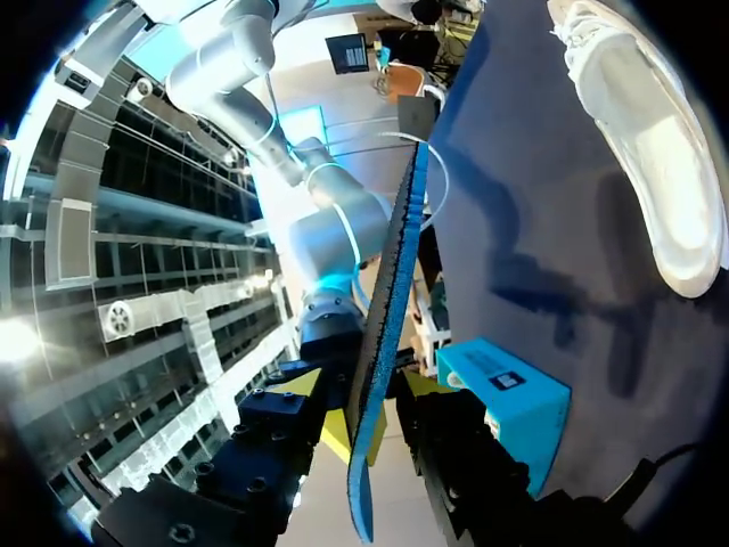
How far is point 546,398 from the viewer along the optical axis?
0.246 m

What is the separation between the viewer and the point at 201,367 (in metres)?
4.307

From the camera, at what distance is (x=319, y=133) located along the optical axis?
1.599 meters

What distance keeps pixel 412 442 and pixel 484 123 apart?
52.3cm

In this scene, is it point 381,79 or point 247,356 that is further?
point 247,356

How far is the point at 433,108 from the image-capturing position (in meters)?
1.137

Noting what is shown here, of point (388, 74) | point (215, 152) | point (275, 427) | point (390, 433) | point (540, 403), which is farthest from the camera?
point (215, 152)

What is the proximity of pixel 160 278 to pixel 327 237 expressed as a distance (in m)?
5.740

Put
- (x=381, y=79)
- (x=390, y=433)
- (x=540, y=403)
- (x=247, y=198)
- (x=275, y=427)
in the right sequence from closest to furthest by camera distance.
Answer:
(x=275, y=427), (x=540, y=403), (x=381, y=79), (x=390, y=433), (x=247, y=198)

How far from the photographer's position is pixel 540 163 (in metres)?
0.254

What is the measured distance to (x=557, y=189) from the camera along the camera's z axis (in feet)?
0.774

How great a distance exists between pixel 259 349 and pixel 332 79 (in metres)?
6.168

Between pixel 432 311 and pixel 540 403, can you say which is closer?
pixel 540 403

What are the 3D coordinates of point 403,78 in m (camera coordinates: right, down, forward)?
(0.290, -1.409, 1.233)

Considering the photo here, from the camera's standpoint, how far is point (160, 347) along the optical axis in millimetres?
3548

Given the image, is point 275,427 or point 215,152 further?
point 215,152

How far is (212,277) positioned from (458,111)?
663.7 cm

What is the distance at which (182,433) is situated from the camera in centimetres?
302.7

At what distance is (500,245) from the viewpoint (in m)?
0.442

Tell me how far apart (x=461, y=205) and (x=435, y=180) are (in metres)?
0.207

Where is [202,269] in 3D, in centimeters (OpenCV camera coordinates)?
(-407.8, -24.7, 516.2)

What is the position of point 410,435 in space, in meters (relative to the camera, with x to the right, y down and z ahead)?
(0.018, 0.060, 0.077)

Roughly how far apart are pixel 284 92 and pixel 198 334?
4960 millimetres
